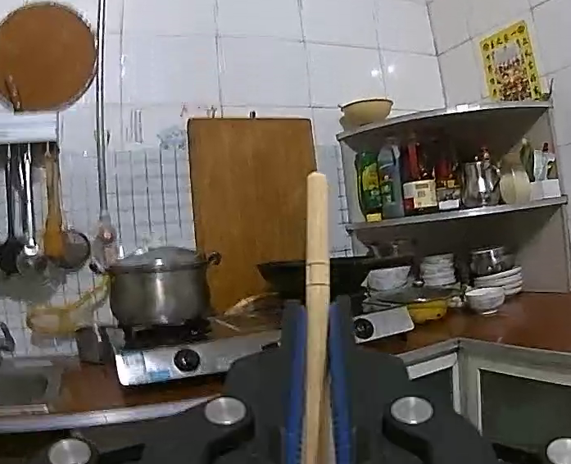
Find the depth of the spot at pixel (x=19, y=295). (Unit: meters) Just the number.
1.29
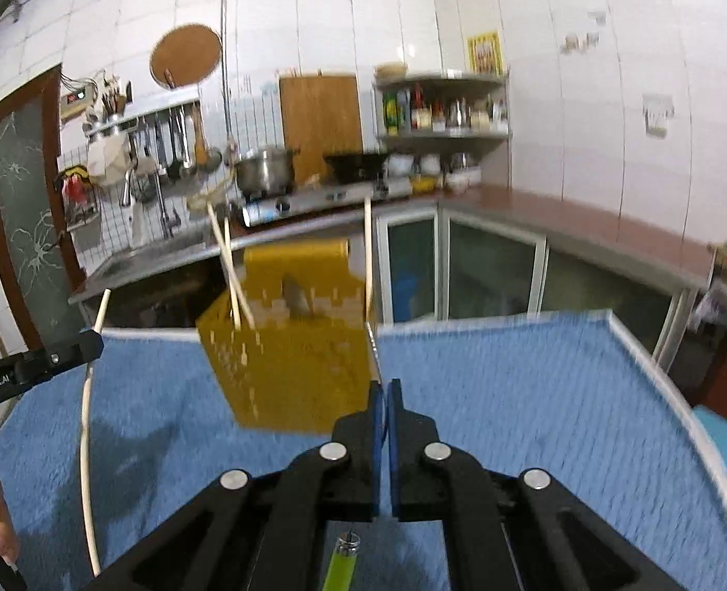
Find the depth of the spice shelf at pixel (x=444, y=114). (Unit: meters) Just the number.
1.51
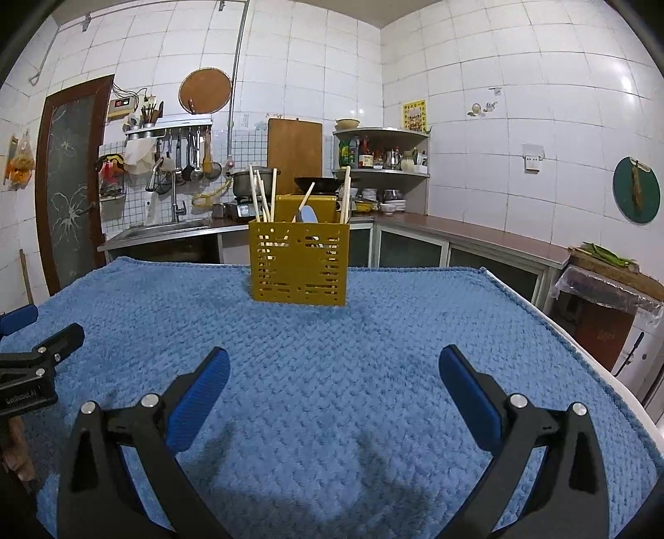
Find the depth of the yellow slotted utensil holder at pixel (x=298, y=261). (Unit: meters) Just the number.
0.38
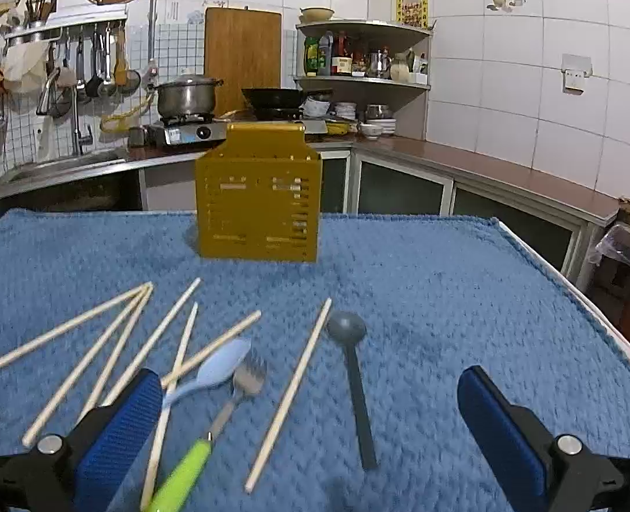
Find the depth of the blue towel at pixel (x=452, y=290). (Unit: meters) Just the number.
0.41
